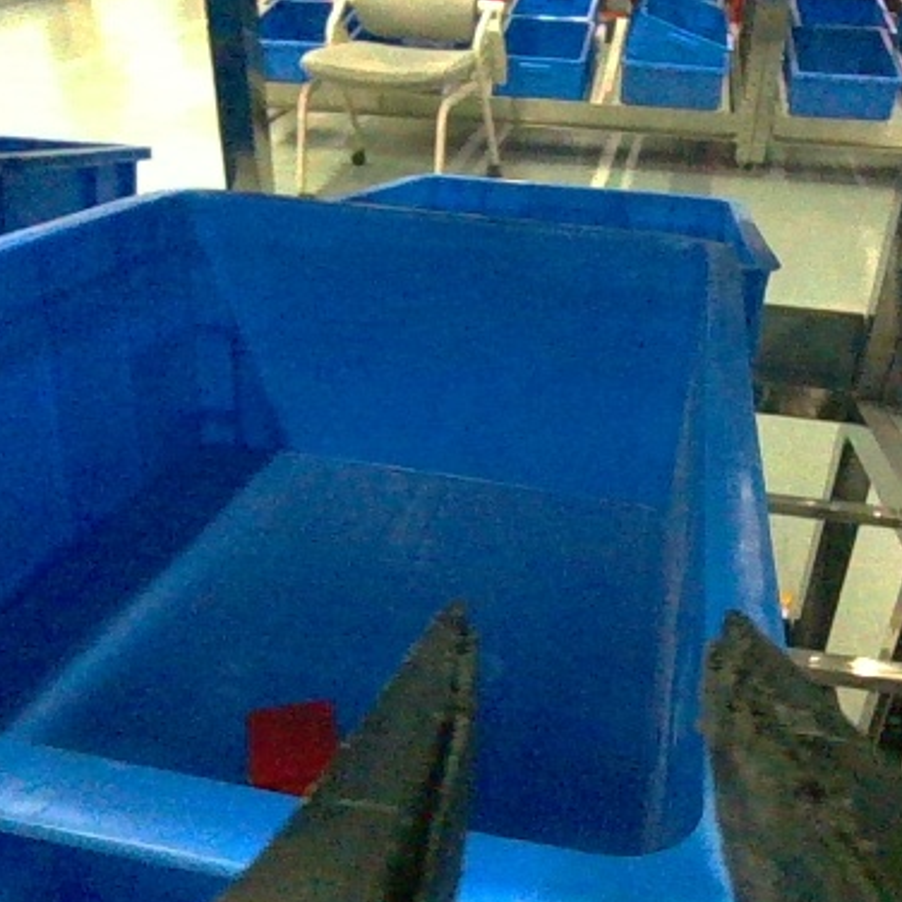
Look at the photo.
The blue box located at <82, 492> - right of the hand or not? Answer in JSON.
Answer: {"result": false}
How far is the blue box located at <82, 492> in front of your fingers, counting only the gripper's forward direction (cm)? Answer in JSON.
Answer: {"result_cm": 32.3}
